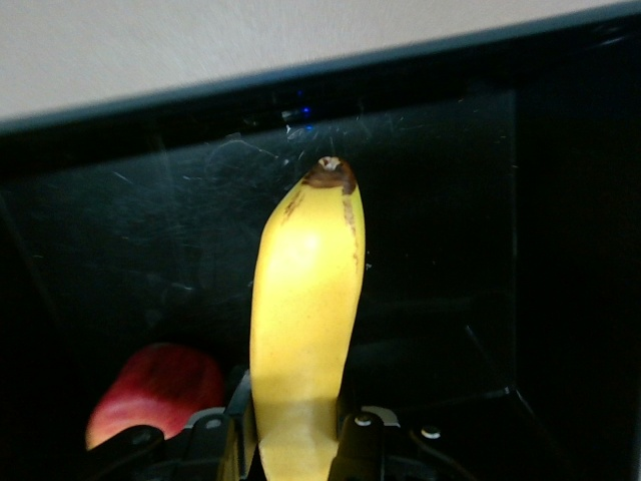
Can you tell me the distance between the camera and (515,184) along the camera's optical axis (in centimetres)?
22.9

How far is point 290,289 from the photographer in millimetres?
131

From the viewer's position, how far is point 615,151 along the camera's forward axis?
159mm

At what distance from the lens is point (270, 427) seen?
14.4 centimetres

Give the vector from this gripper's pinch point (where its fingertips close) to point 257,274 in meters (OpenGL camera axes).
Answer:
(-0.013, 0.052, 0.029)

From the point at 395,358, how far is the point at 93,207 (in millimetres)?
215

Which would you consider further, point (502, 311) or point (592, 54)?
point (502, 311)

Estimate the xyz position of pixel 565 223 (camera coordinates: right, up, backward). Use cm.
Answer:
(12.3, 1.1, -19.6)

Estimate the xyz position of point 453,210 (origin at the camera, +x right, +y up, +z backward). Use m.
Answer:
(0.078, 0.020, -0.234)

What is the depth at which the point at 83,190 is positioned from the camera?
0.737ft

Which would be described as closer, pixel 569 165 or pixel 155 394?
pixel 569 165

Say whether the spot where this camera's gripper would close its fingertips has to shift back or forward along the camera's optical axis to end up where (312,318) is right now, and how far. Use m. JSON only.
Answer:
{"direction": "back", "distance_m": 0.031}

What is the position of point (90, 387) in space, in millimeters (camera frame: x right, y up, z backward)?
(-163, -99, -268)

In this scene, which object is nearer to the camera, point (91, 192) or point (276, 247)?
point (276, 247)

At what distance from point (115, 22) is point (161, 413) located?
20.2 cm

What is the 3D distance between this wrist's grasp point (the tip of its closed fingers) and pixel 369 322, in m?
0.10

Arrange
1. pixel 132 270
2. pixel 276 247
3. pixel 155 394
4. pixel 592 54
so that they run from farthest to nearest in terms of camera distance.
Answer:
pixel 132 270 > pixel 155 394 > pixel 592 54 > pixel 276 247

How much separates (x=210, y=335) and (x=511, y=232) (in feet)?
0.67

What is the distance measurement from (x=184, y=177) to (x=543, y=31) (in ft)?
0.60

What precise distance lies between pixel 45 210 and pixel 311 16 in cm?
18.8

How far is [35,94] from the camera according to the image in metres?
0.20

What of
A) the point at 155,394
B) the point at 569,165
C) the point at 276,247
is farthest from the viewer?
the point at 155,394

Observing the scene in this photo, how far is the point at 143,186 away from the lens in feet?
0.74

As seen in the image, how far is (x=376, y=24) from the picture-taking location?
0.648 ft

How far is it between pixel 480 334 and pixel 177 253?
206 millimetres

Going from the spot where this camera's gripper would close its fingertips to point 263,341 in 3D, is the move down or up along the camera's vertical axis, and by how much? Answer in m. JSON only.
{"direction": "up", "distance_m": 0.028}

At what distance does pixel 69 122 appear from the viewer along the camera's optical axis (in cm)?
11.8
